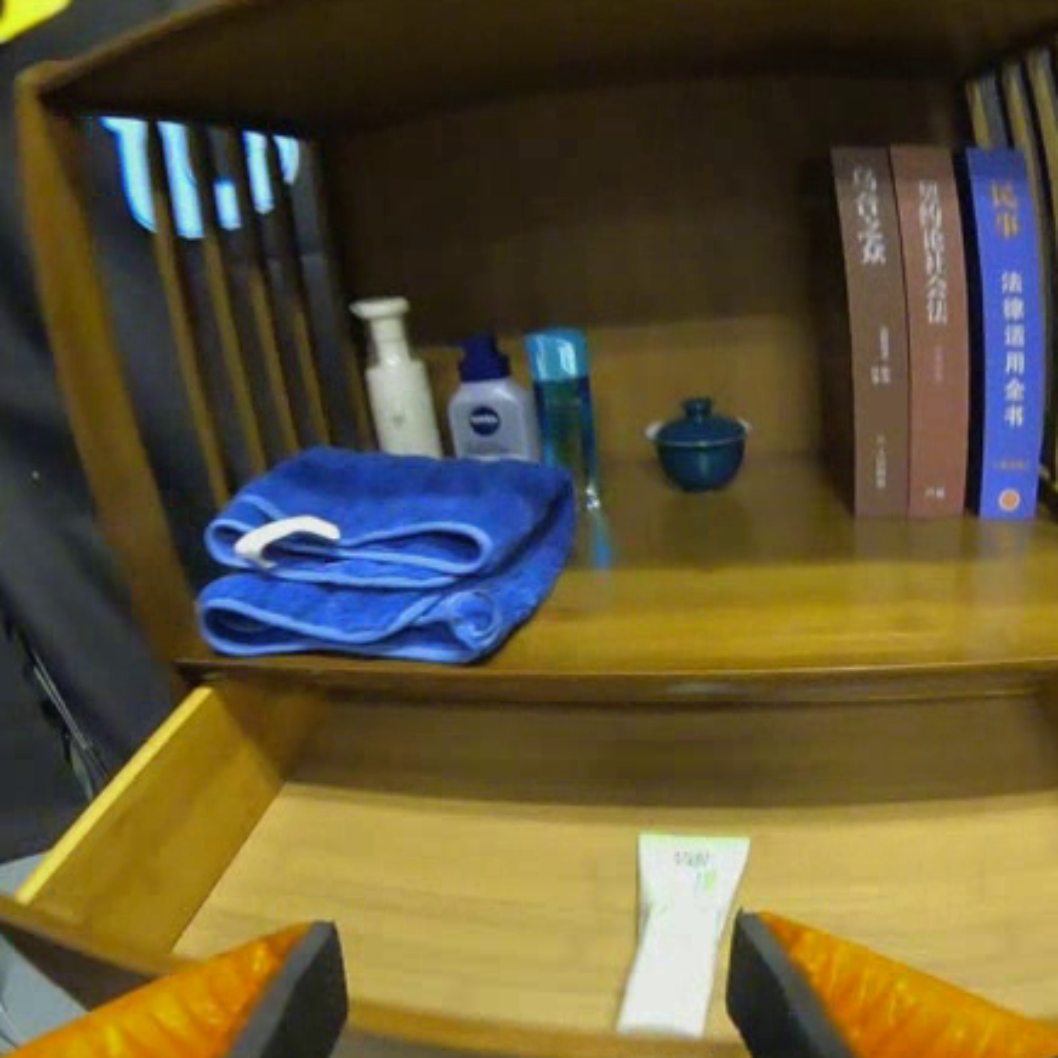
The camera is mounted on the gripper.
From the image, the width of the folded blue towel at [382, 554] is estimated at 20 cm.
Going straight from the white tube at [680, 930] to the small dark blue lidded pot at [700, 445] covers 36 cm.
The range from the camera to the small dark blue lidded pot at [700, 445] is 53 cm.
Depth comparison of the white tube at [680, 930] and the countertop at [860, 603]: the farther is the countertop.
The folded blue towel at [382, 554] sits 39 cm from the camera.
